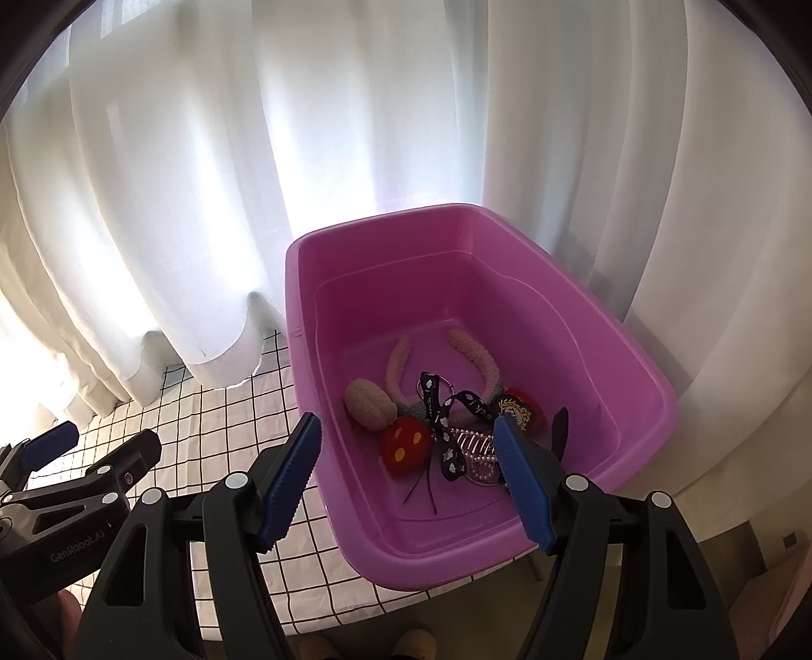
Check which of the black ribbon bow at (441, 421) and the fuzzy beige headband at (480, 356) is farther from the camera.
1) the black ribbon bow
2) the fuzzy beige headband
2)
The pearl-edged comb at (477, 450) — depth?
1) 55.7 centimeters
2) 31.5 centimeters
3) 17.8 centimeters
2)
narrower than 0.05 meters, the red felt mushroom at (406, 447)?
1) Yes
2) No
2)
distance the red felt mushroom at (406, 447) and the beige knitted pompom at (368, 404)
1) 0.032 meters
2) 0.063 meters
2)
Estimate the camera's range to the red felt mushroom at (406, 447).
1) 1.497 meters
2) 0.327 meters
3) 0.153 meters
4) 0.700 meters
2)
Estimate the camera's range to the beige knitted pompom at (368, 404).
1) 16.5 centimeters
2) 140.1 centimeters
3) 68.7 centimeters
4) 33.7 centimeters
4)
